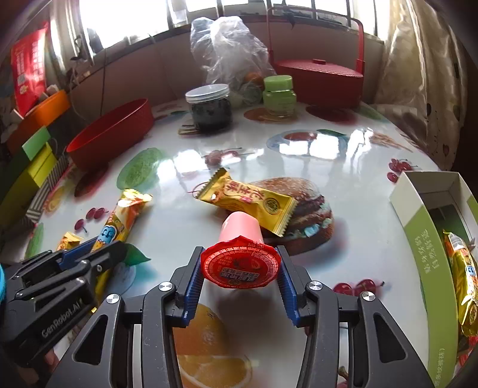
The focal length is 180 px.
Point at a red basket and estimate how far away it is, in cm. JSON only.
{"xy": [108, 136], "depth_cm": 24.0}
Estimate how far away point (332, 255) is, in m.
0.12
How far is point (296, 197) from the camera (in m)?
0.16
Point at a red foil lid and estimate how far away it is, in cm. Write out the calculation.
Location: (239, 261)
Edge pixels: (201, 262), (280, 262)
Span in pixels = 280 − 201 = 79 px
True span ≈ 4.5 cm
Distance = focal length × true span / span in pixels = 180 × 4.5 / 79 = 10.3 cm
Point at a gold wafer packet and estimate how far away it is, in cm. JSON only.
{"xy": [272, 209], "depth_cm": 14.0}
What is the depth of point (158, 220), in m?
0.17
